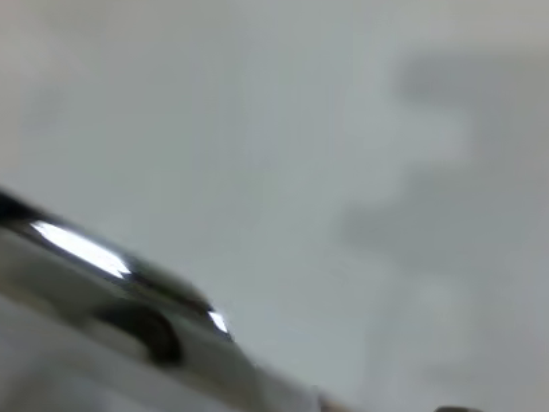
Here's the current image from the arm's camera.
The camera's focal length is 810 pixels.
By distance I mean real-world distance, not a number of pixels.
Input: Could you work out the distance between point (230, 176) and point (177, 58)?
Output: 73 millimeters.
Input: Next, the distance between point (431, 142) and point (360, 219).
Output: 58 millimeters.
Input: Let me know the depth of point (230, 176).
Output: 473 millimeters.
